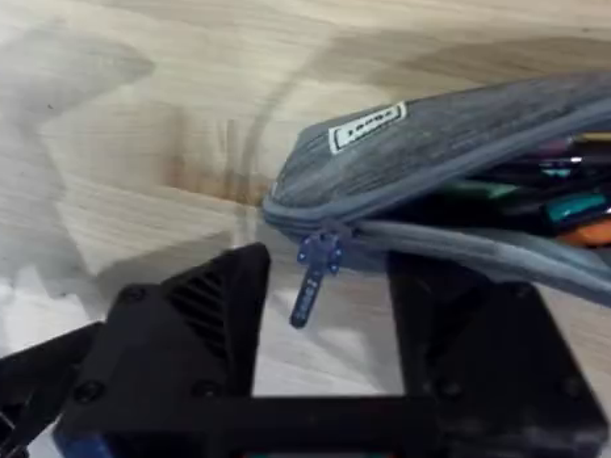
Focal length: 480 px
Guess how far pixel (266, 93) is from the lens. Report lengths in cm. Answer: Roughly 26.2 cm.
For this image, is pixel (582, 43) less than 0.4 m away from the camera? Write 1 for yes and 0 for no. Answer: 1
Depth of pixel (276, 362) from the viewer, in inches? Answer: Depth: 11.8 in.
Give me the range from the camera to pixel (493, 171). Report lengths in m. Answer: 0.224 m.
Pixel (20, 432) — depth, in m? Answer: 0.155 m, roughly.
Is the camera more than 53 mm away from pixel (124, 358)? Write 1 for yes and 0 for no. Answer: 1
